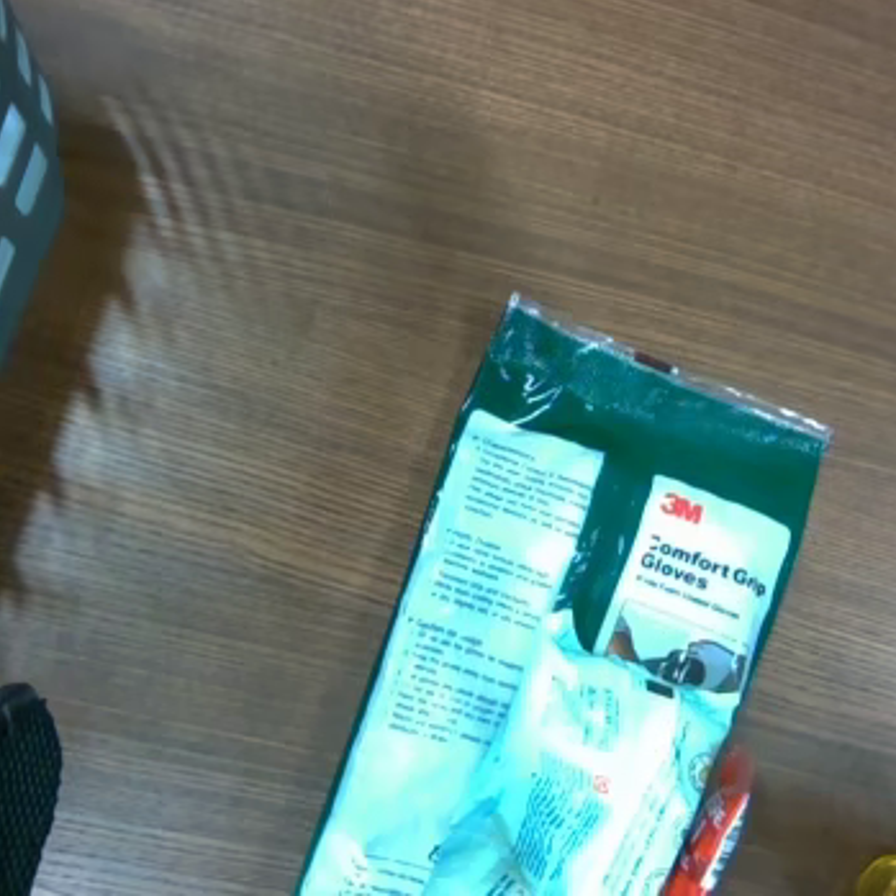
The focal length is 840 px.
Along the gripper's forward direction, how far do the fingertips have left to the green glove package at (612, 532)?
18.3 cm.
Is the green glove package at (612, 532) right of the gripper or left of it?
Right.
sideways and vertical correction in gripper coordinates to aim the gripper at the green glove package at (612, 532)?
4.3 cm right, 9.1 cm down.
